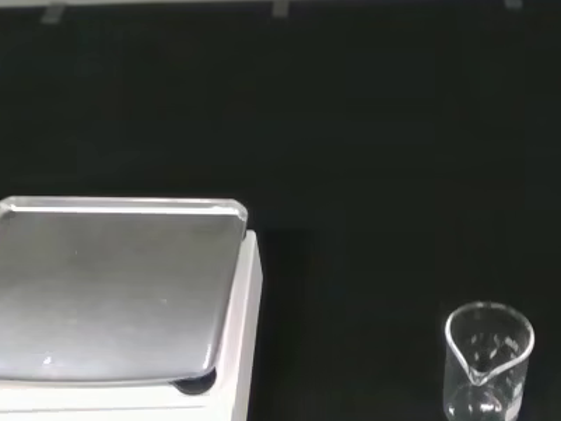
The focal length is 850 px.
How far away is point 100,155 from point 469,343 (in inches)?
15.69

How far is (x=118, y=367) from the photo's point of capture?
0.519m

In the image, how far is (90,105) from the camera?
0.853 m

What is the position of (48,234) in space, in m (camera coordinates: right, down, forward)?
(-0.160, 0.016, 0.610)

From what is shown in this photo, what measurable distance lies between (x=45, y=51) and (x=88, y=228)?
1.270 feet

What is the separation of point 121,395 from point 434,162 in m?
0.364

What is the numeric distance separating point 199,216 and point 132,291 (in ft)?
0.257

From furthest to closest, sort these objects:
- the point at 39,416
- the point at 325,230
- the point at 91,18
1. the point at 91,18
2. the point at 325,230
3. the point at 39,416

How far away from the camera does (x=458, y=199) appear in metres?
0.717

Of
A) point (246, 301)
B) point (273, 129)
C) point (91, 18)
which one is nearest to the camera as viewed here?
point (246, 301)

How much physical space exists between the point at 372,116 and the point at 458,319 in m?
0.325

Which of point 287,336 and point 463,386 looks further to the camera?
point 287,336

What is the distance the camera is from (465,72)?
0.861 meters

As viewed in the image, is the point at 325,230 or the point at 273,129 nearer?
the point at 325,230

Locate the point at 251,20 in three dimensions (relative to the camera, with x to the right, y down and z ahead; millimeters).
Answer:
(-33, -215, 963)

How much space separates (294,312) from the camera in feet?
2.085

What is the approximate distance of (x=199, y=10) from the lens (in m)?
0.982

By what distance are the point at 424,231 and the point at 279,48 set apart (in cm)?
31.8

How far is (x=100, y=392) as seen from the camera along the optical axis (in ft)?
1.706

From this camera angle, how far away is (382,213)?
27.93 inches

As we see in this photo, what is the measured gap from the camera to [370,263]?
667mm

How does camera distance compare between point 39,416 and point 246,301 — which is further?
point 246,301

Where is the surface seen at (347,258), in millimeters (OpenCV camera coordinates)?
(53, 38, 673)
